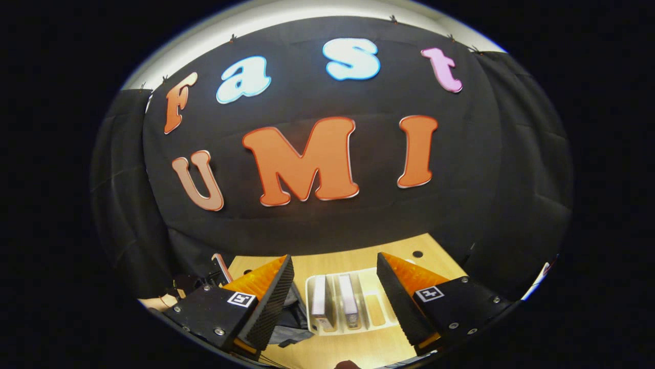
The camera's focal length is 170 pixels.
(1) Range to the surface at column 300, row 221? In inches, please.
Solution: 26.3 inches
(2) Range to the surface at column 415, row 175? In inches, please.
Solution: 22.6 inches
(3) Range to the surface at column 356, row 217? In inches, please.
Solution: 26.1 inches
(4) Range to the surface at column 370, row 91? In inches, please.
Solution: 17.5 inches
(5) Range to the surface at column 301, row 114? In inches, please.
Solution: 18.8 inches
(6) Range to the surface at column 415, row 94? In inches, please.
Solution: 17.2 inches
